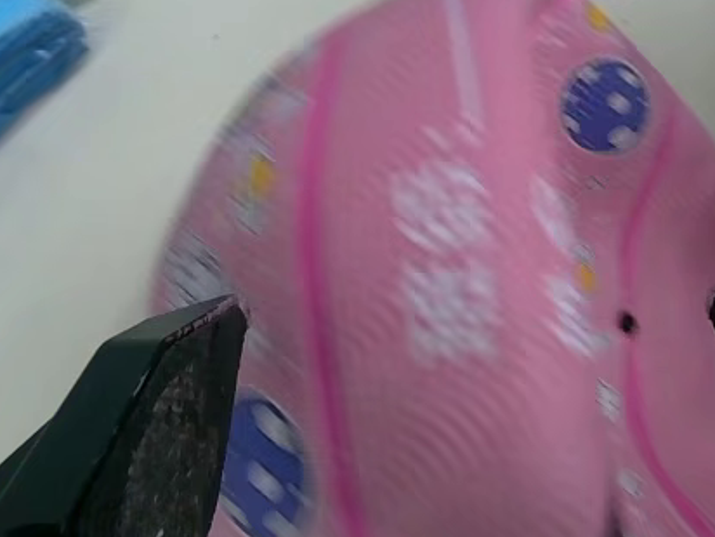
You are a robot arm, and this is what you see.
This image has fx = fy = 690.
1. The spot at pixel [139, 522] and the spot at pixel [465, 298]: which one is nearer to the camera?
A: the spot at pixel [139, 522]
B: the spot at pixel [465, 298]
A: the spot at pixel [139, 522]
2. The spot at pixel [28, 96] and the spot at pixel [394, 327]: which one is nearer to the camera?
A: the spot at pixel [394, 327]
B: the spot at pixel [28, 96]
A: the spot at pixel [394, 327]
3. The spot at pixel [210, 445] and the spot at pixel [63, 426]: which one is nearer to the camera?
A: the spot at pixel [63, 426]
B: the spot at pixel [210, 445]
A: the spot at pixel [63, 426]
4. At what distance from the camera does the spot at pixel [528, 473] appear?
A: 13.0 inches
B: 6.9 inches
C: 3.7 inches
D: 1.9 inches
C: 3.7 inches
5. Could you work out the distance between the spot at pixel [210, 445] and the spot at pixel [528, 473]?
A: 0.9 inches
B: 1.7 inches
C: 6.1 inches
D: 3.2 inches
B: 1.7 inches
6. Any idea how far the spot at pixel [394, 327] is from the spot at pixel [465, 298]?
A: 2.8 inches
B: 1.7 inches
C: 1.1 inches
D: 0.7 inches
D: 0.7 inches
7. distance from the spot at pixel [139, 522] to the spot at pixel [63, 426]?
0.5 inches
